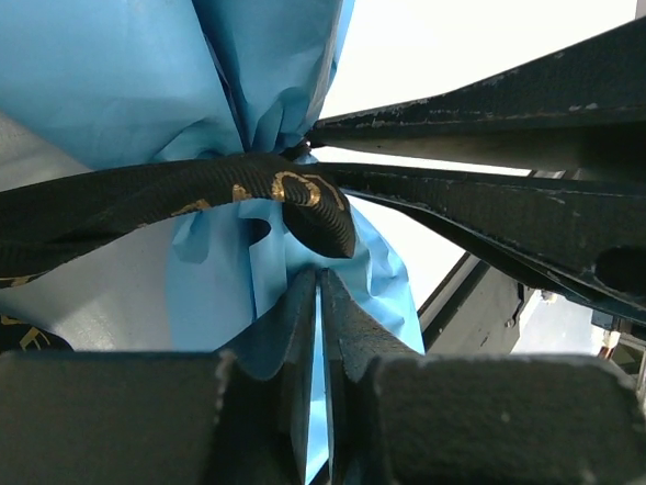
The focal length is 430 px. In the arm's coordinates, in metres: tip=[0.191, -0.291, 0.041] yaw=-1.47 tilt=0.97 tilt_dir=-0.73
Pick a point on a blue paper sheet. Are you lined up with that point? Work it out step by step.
Blue paper sheet: at (133, 61)
Going straight down, the gripper lands at: (263, 257)
Gap right in the image: about -0.065 m
Gap up in the image: about 0.066 m
Image right, in the arm's axes = (cos(yaw), sin(yaw)) = (cos(-1.47), sin(-1.47)) = (0.101, -0.995)
Image up, in the arm's axes = (-sin(yaw), cos(yaw)) = (0.995, 0.101)
Move = gap right * image right + gap up * image up = -0.065 * (0.101, -0.995) + 0.066 * (0.995, 0.101) = (0.059, 0.071) m
New position = tip + move = (0.191, -0.291) + (0.059, 0.071) = (0.250, -0.220) m
Distance to move = sqrt(0.059^2 + 0.071^2) = 0.092 m
Lined up (within 0.02 m)? 0.092 >= 0.02, so no
